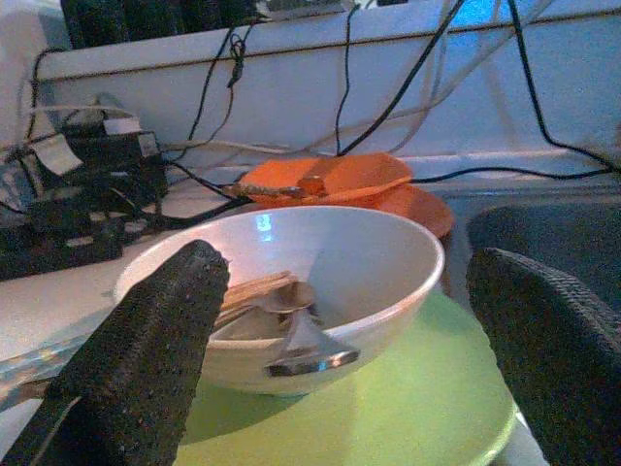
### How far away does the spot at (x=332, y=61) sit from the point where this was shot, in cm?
Roughly 52.8 centimeters

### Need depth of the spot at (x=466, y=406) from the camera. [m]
Roughly 0.173 meters

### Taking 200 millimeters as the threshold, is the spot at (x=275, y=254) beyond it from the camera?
Yes

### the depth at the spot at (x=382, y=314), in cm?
Roughly 13.8 centimeters

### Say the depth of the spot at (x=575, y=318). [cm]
Roughly 6.5 centimeters

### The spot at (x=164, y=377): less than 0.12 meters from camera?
Yes

